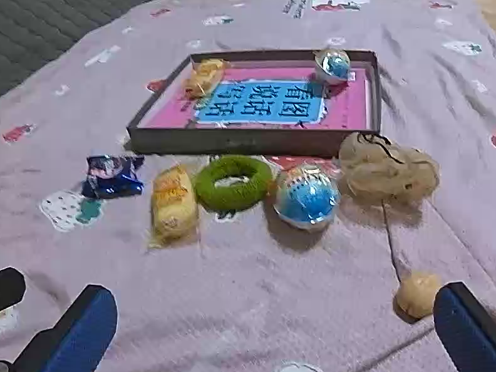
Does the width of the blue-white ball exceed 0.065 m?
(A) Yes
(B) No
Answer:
(B) No
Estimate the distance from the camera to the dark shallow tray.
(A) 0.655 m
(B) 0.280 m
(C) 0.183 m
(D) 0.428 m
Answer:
(D) 0.428 m
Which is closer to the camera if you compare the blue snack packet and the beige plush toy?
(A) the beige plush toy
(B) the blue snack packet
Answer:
(A) the beige plush toy
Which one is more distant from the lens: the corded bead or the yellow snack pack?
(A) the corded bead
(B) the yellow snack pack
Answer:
(B) the yellow snack pack
